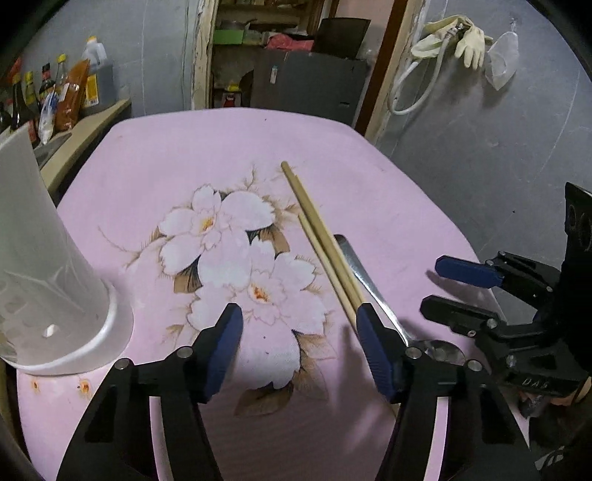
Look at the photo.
the spot at (192,261) distance from viewpoint:
15 centimetres
camera-nearest of the spot at (110,333) and the spot at (472,178):
The spot at (110,333)
larger camera distance the spot at (252,406) or the spot at (383,355):
The spot at (252,406)
